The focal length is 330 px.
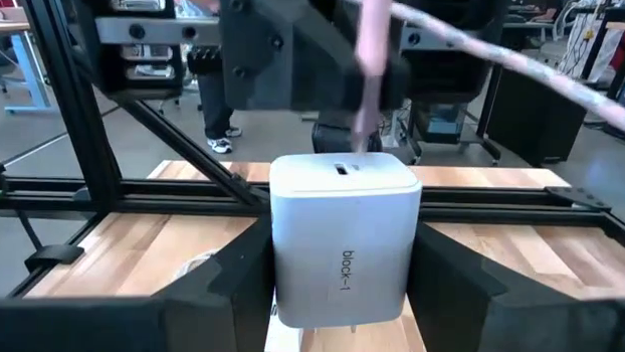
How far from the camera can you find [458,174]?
598 mm

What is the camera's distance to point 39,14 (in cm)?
36.5

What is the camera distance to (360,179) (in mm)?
84

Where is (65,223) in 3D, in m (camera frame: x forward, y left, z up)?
(0.472, 0.364, -0.070)

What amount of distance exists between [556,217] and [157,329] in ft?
1.848

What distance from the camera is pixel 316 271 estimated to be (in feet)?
0.287

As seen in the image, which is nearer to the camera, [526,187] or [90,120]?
[90,120]

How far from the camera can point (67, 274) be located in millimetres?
376

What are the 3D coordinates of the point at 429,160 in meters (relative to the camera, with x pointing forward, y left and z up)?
(2.186, -0.784, 0.105)

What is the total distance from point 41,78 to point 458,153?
3900 millimetres

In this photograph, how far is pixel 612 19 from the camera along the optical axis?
2890 millimetres

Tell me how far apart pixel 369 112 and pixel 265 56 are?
0.065 m

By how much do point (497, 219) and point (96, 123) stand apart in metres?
0.575

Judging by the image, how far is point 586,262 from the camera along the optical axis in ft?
1.307

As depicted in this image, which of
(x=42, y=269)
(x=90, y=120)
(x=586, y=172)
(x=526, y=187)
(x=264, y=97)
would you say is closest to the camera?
(x=264, y=97)

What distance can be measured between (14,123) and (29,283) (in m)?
3.595

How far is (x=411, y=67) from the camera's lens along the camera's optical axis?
17.0 cm

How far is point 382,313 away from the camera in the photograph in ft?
0.309

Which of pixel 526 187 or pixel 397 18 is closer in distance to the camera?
pixel 397 18

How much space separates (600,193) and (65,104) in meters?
2.511

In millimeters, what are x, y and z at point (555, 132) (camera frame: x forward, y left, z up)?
(2067, -1545, 278)

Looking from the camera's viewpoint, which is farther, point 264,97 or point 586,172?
point 586,172

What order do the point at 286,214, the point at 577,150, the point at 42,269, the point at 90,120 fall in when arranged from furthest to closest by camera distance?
the point at 577,150
the point at 90,120
the point at 42,269
the point at 286,214
